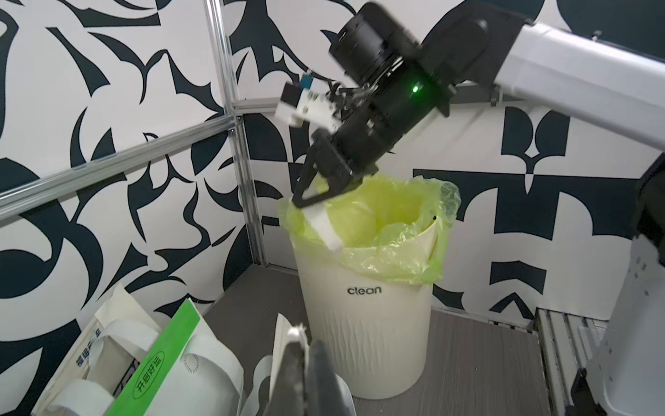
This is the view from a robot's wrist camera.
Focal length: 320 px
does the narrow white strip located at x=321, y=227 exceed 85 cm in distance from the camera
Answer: No
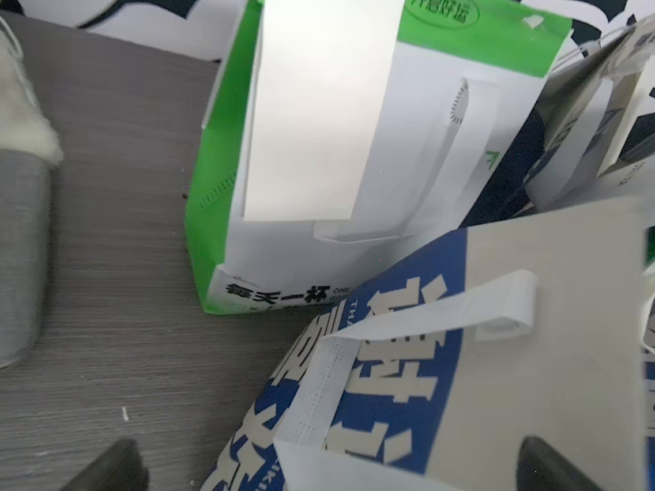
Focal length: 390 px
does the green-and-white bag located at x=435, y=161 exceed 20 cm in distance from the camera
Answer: Yes
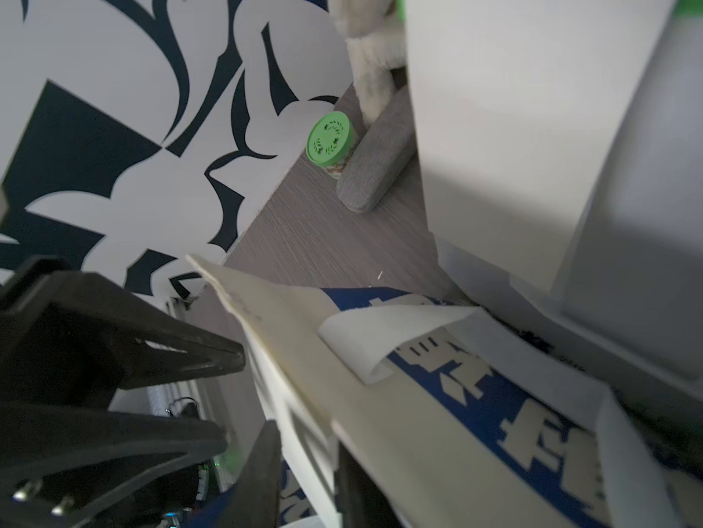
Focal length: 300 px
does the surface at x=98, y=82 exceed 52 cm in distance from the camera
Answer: No
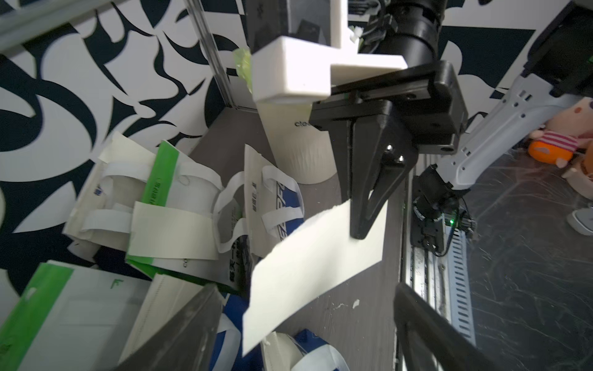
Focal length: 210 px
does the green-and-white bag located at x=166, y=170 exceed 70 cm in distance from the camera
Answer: No
